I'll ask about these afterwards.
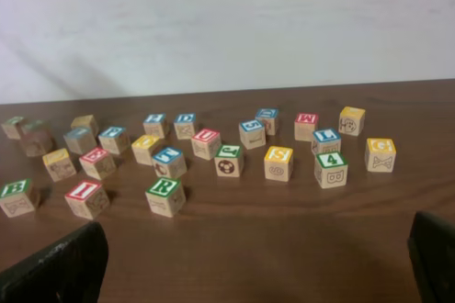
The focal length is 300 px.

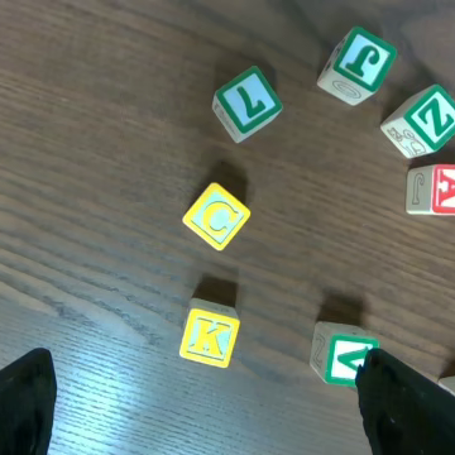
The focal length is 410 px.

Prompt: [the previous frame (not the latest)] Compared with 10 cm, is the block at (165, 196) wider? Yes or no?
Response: no

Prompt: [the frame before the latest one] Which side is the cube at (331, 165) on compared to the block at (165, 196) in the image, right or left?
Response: right

